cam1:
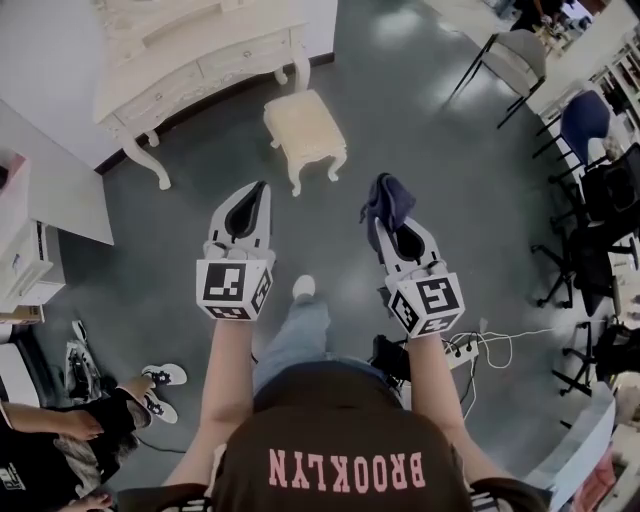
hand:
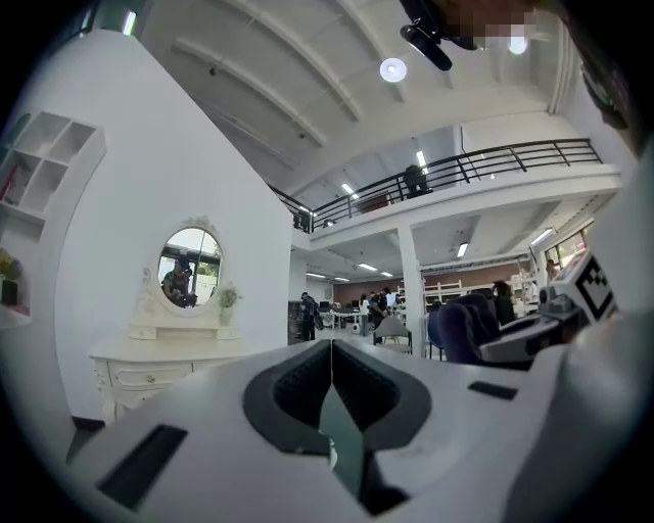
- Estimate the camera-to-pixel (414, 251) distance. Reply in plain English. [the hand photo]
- Its depth is about 2.53m.
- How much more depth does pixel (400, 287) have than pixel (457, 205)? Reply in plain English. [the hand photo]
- Around 3.93m, I think.
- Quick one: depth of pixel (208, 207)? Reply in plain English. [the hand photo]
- Estimated at 1.00m.
